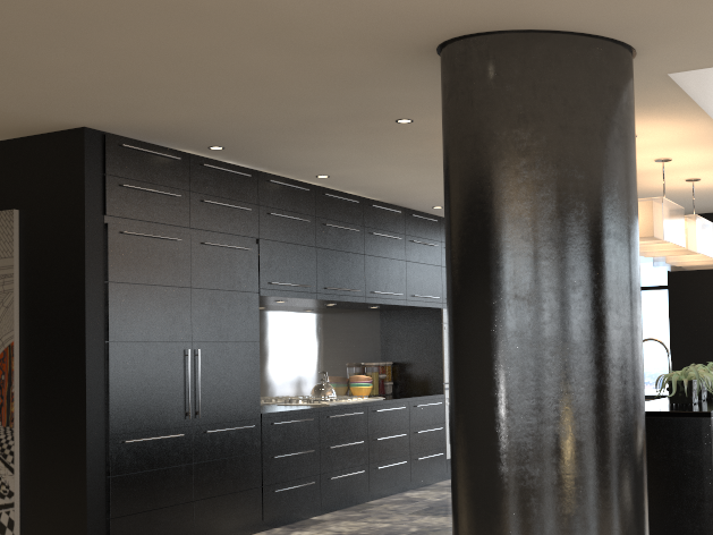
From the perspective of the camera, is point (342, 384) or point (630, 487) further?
point (342, 384)

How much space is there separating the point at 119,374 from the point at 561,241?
9.59ft

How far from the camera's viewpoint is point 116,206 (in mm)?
5922

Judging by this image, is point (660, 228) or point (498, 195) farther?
point (660, 228)

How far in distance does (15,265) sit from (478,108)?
10.3ft

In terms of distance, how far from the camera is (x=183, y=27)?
4.10m

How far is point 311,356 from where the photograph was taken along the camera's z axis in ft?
28.7

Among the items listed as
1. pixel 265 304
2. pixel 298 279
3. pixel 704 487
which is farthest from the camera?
pixel 265 304

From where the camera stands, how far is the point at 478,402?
406 cm

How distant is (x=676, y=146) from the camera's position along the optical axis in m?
6.47

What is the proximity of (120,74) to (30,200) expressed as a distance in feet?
5.03

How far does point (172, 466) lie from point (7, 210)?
1.79 meters

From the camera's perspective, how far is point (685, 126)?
588 centimetres

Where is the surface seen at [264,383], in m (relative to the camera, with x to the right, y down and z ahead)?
(-0.74, 0.94, 8.16)

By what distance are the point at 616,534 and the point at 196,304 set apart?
332 cm

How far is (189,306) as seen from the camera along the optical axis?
6.40 metres

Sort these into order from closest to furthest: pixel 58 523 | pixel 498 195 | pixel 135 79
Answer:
pixel 498 195 < pixel 135 79 < pixel 58 523

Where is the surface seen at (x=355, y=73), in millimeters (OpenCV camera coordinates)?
(-1, -910, 4745)

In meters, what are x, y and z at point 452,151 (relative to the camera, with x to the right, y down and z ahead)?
(0.41, -0.49, 4.22)

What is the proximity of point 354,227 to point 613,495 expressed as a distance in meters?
4.46

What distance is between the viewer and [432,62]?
4.58 m

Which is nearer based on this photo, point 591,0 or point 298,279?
point 591,0

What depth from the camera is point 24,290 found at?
19.5 feet
